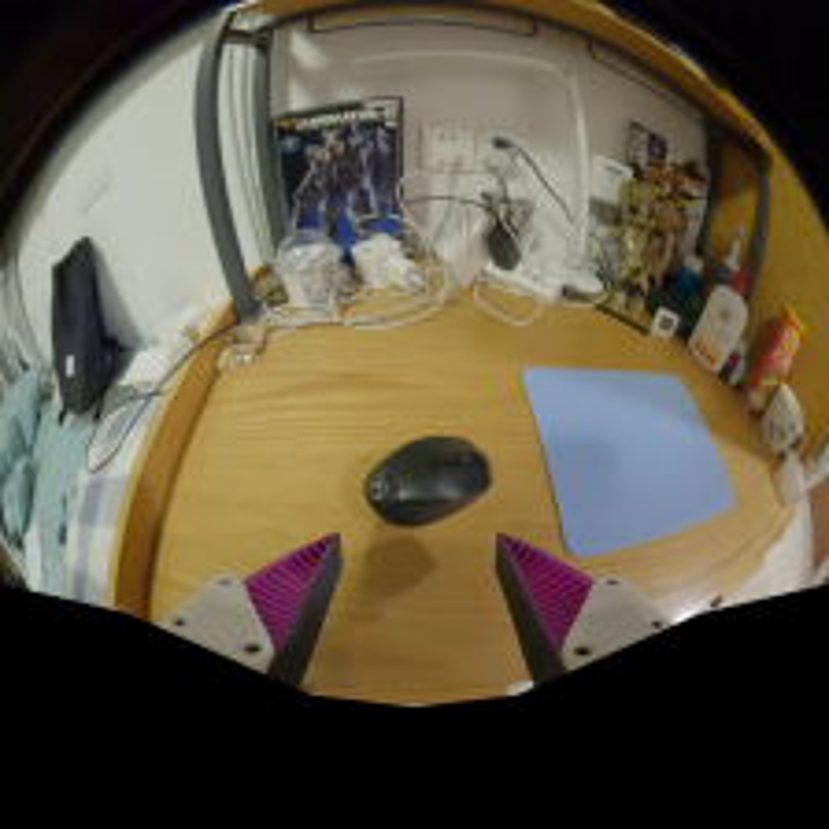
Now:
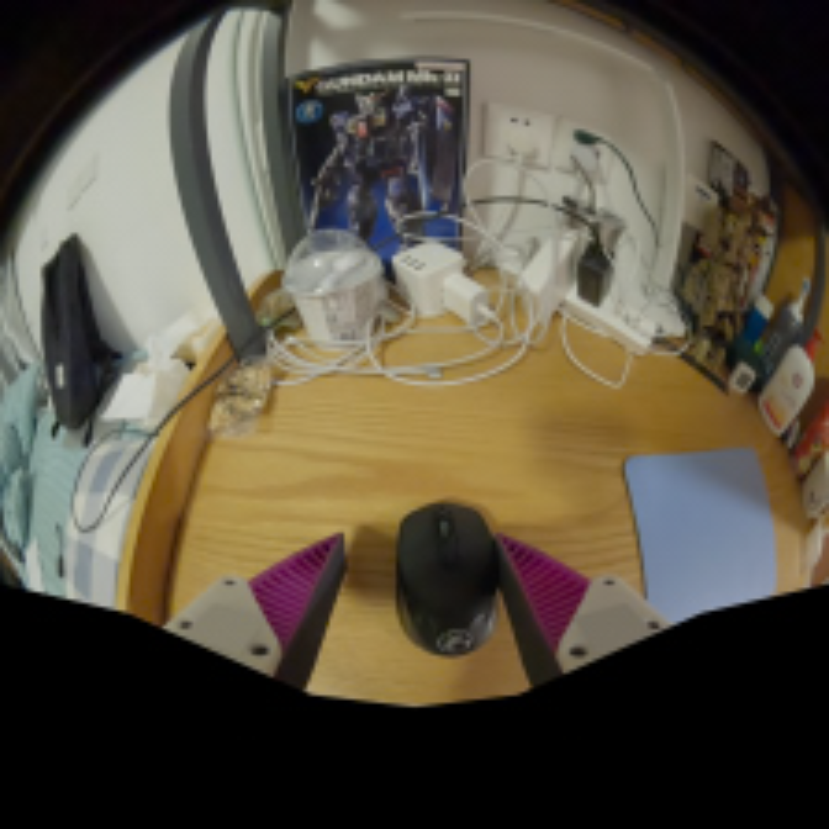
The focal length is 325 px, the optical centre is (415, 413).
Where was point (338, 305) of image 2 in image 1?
[311, 278]
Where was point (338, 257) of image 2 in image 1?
[312, 247]
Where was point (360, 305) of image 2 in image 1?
[327, 278]
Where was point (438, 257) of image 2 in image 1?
[383, 245]
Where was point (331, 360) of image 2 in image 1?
[306, 318]
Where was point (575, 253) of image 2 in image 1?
[484, 232]
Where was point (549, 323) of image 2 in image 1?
[469, 286]
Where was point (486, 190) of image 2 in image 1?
[421, 193]
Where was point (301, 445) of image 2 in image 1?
[284, 369]
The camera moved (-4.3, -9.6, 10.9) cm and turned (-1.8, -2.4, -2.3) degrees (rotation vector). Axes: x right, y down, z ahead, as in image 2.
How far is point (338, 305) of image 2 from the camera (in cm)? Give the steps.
Match in image 1: (311, 278)
Lens distortion: too large to triangulate
Depth ≈ 27.2 cm
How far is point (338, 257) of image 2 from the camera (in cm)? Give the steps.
Match in image 1: (312, 247)
Lens distortion: too large to triangulate
Depth ≈ 26.9 cm
